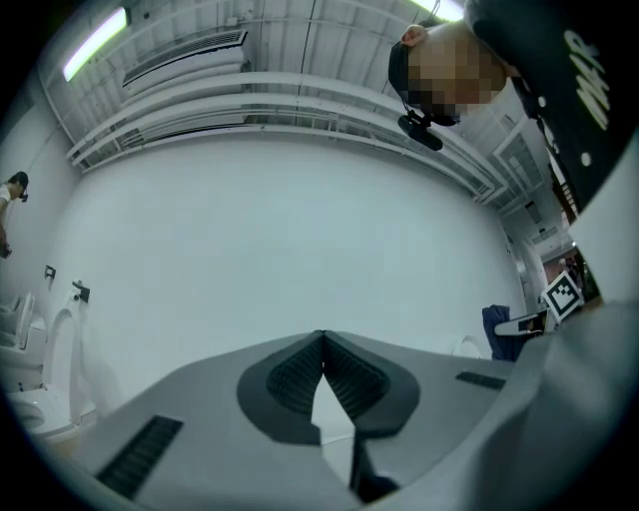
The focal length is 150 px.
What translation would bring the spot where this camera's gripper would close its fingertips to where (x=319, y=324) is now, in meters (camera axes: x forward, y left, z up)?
(0.483, 0.014, -0.229)

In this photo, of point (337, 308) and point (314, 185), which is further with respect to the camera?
point (314, 185)

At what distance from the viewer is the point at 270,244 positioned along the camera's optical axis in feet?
2.266

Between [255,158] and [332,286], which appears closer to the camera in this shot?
[332,286]

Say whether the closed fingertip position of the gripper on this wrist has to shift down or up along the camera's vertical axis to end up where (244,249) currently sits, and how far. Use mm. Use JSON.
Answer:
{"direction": "up", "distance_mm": 90}

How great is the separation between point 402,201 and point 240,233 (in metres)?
1.102

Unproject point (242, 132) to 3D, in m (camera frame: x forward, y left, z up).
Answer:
(1.009, 0.684, 1.093)

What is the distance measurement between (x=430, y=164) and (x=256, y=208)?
163.3 cm

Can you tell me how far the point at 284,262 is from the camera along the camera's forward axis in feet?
2.193

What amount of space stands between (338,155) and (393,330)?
1.272 metres

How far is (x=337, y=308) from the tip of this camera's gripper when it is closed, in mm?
554

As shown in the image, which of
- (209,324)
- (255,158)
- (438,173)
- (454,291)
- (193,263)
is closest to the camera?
(209,324)

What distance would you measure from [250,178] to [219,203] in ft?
0.824

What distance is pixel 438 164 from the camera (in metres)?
1.127

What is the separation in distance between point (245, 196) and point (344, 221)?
23.01 inches

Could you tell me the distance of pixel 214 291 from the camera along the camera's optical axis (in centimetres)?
55.8

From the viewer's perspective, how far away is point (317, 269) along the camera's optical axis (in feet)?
2.245

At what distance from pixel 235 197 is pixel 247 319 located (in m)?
0.659

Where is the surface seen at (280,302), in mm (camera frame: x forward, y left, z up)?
(598, 167, -191)

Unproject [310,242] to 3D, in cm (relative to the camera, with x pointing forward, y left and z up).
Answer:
(73.3, 5.1, 7.3)

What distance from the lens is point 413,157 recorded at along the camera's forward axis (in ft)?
3.751

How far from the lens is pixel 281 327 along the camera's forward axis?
560mm

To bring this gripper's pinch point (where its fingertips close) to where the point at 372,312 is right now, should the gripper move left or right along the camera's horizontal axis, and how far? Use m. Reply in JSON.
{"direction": "right", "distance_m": 0.234}

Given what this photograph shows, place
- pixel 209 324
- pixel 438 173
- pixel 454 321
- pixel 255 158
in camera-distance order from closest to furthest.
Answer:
pixel 209 324 → pixel 454 321 → pixel 255 158 → pixel 438 173

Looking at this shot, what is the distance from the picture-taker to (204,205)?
705mm

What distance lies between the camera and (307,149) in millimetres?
1039
